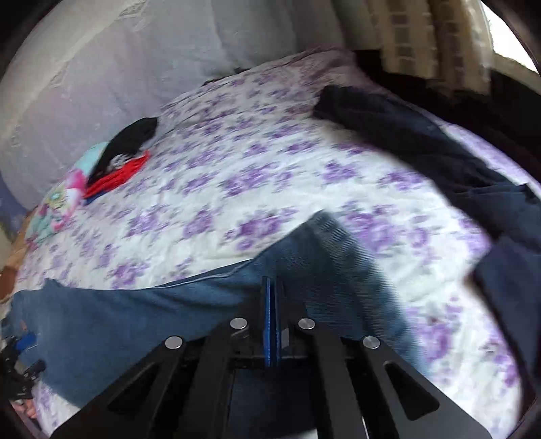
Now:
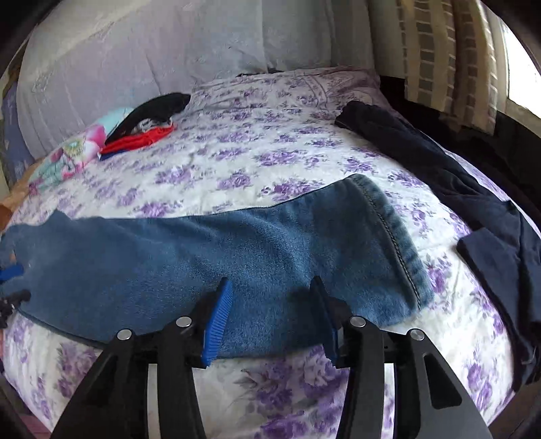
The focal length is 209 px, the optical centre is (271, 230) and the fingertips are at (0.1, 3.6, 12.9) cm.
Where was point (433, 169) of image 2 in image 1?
[434, 157]
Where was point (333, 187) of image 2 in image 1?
[292, 238]
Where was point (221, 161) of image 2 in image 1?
[188, 196]
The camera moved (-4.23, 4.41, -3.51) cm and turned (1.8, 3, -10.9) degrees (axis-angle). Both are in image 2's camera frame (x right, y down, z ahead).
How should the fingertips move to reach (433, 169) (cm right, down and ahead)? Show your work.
Same point in image 1: (434, 157)
Lens distortion: too large to triangulate
Depth ≈ 21.1 cm
Right of the camera ≈ 22.1 cm
Down from the camera ≈ -8.3 cm
From the fingertips = (right, down, depth) − fingertips = (22.1, -8.3, 21.1) − (0.1, 3.6, 12.9) = (22.0, -11.9, 8.2) cm
If I closed now, would that point be between the fingertips? no
